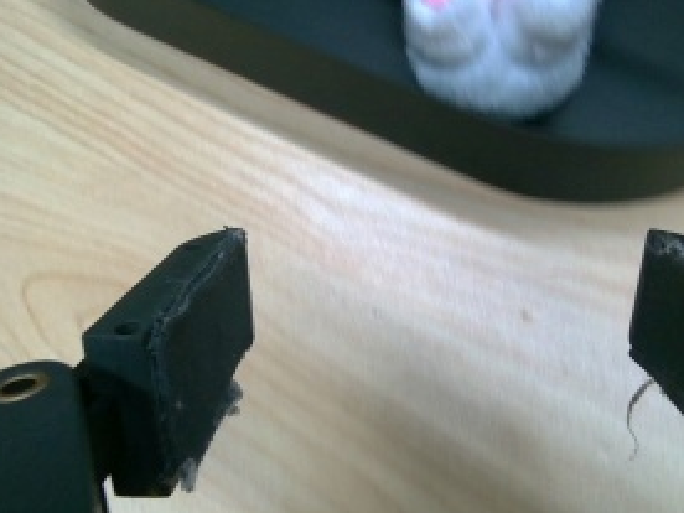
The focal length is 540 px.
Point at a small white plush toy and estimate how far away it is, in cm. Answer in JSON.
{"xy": [499, 1], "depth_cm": 13.8}
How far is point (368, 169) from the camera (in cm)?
17.0
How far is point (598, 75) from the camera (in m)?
0.185
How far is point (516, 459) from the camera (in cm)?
13.0
